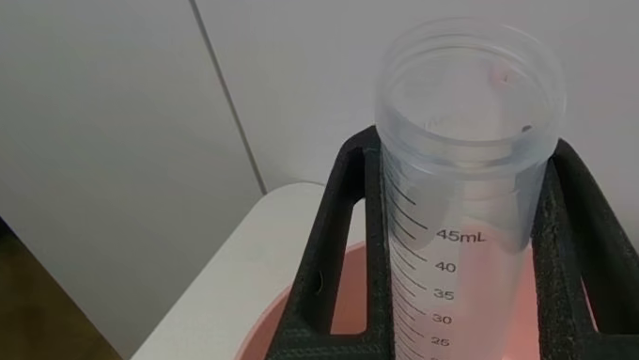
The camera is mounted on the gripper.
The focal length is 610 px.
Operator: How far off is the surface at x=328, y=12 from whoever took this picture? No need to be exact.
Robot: 11 in.
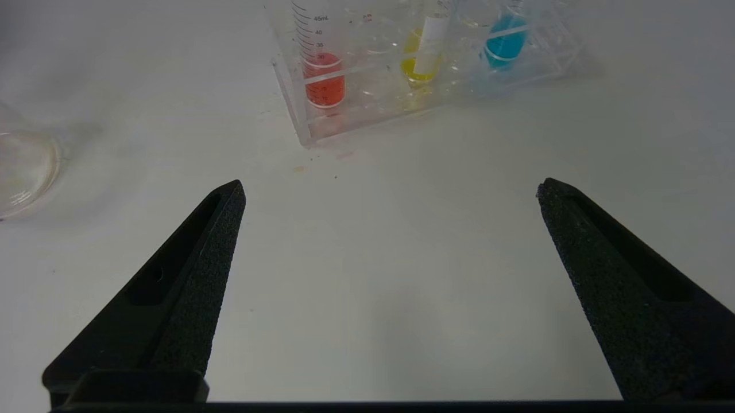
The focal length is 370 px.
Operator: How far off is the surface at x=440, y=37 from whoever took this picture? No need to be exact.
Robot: 10 in.
